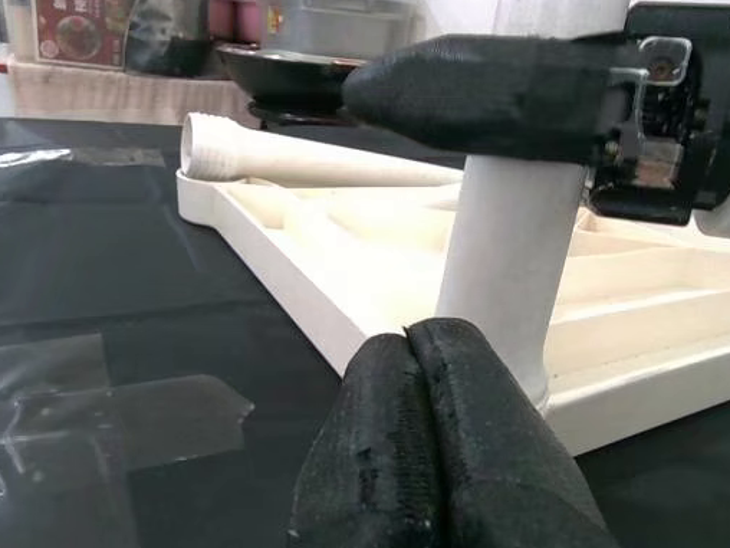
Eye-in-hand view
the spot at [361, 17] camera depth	1.150 meters
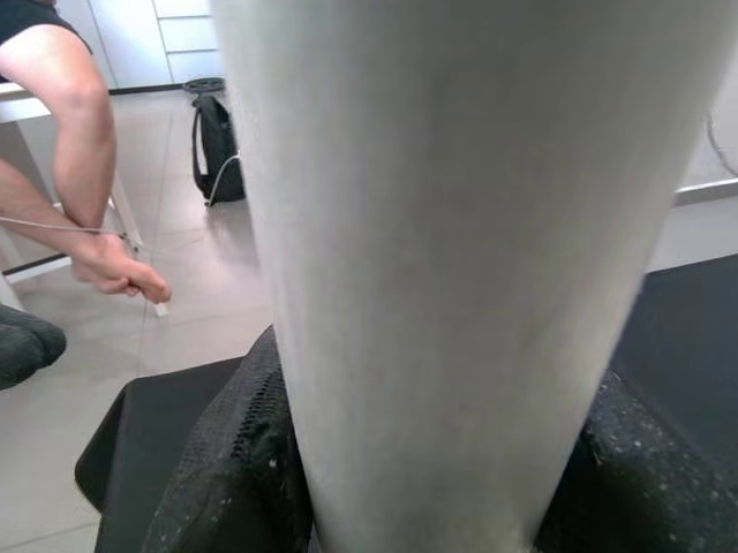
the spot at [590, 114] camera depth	0.041 meters
